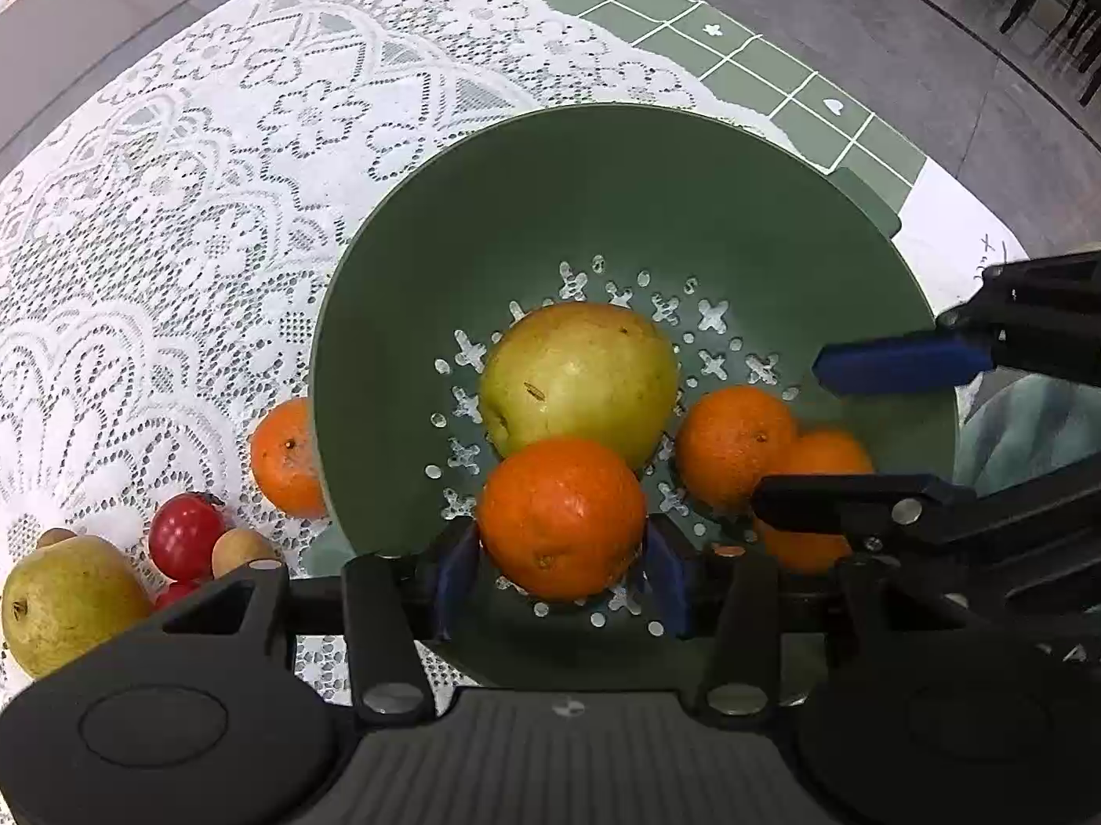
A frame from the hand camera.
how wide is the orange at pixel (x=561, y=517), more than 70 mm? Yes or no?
No
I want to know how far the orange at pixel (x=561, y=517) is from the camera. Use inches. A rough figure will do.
Roughly 5 in from the viewpoint.
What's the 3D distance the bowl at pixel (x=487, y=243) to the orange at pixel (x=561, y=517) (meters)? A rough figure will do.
They're about 0.12 m apart.
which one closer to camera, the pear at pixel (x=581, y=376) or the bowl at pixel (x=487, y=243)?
The pear is closer.
